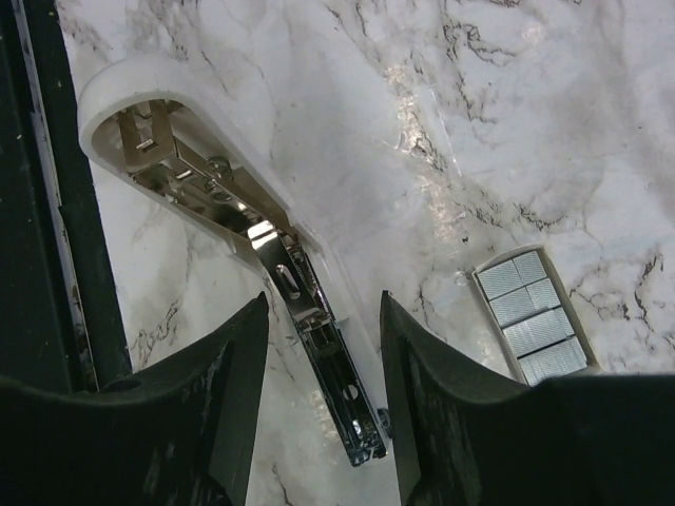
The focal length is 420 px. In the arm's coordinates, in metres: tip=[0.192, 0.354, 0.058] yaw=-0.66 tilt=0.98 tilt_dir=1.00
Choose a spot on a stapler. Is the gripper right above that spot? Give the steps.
Stapler: pixel (212, 179)
Where the gripper would land: (329, 308)
Gap right in the picture ≈ -0.020 m
Gap up in the picture ≈ 0.035 m
Picture right, in the arm's axes = (cos(yaw), sin(yaw)) = (cos(-0.66), sin(-0.66)) = (0.790, -0.613)
Picture up, in the arm's axes = (-sin(yaw), cos(yaw)) = (0.613, 0.790)
Move = gap right × picture right + gap up × picture up = -0.020 × (0.790, -0.613) + 0.035 × (0.613, 0.790) = (0.006, 0.040) m
Goal = tip + move = (0.192, 0.354) + (0.006, 0.040) = (0.198, 0.394) m
Length of the move = √(0.006² + 0.040²) = 0.040 m
Lined up (within 0.02 m)? 0.040 ≥ 0.02, so no
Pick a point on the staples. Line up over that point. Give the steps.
Staples: pixel (527, 317)
Where the gripper would land: (329, 308)
Gap right in the picture ≈ 0.080 m
Gap up in the picture ≈ -0.005 m
Picture right, in the arm's axes = (cos(yaw), sin(yaw)) = (cos(-0.66), sin(-0.66)) = (0.790, -0.613)
Picture up, in the arm's axes = (-sin(yaw), cos(yaw)) = (0.613, 0.790)
Move = gap right × picture right + gap up × picture up = 0.080 × (0.790, -0.613) + (-0.005) × (0.613, 0.790) = (0.060, -0.053) m
Goal = tip + move = (0.192, 0.354) + (0.060, -0.053) = (0.252, 0.301) m
Length of the move = √(0.060² + (-0.053)²) = 0.080 m
Lined up before moving (within 0.02 m)? 0.080 ≥ 0.02, so no
